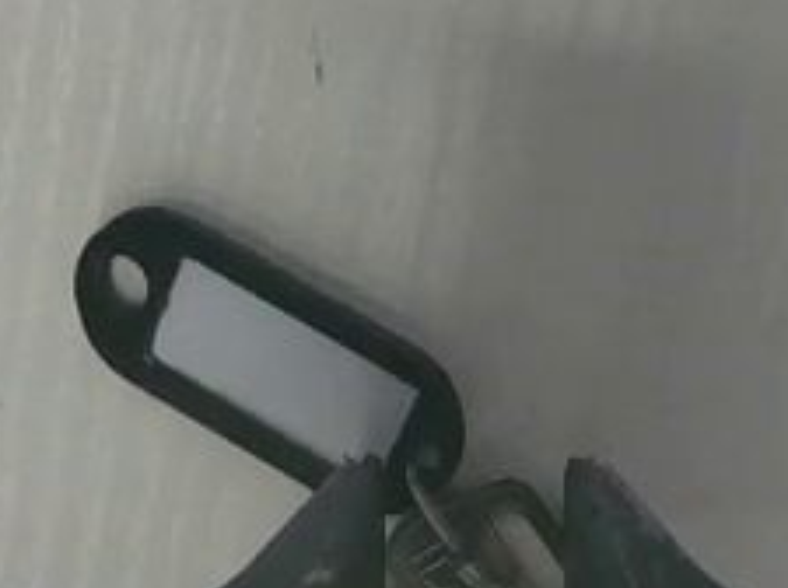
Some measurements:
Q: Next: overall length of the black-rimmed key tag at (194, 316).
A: 4.9cm
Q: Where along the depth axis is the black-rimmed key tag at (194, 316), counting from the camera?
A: 15.6cm
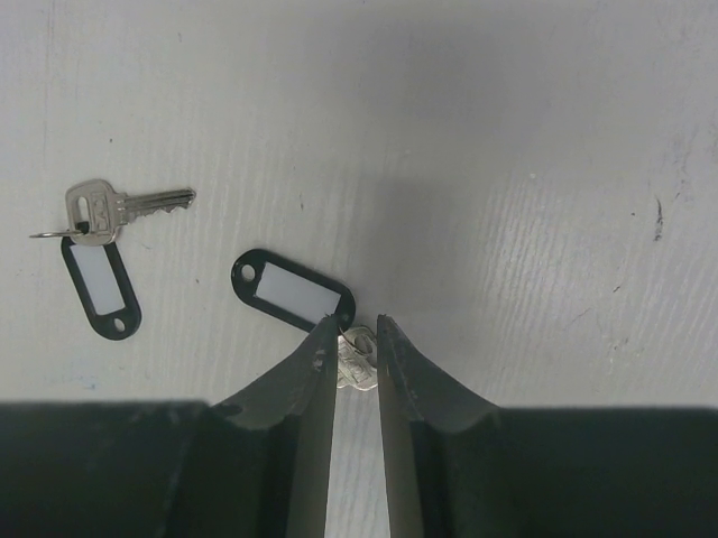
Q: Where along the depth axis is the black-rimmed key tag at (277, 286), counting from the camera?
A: 16.3cm
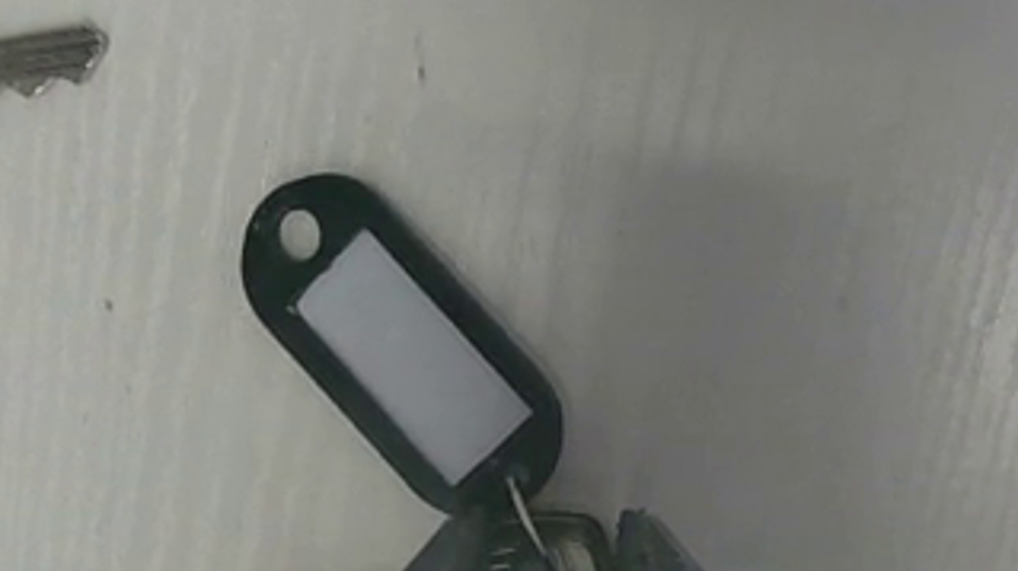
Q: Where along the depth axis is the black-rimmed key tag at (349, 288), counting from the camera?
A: 15.3cm
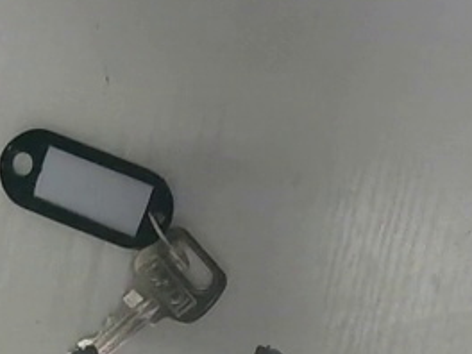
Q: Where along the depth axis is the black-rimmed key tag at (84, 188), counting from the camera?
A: 18.7cm
